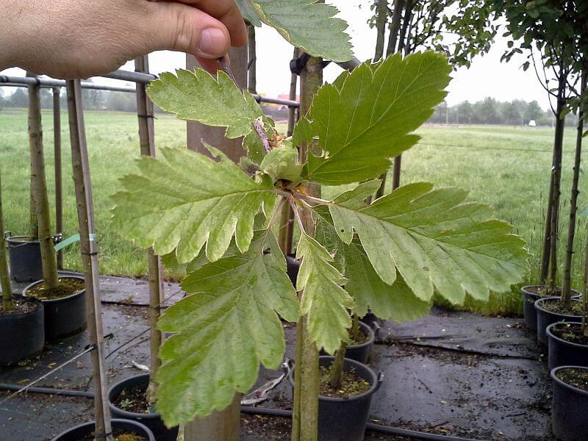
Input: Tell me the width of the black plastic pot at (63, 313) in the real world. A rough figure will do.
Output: Best guess: 0.3m.
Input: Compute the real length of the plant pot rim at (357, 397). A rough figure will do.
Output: 0.4m or so.
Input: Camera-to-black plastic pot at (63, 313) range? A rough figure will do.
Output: The black plastic pot at (63, 313) sits about 3.8m away.
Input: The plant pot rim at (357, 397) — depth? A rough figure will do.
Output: Looks like 2.9m.
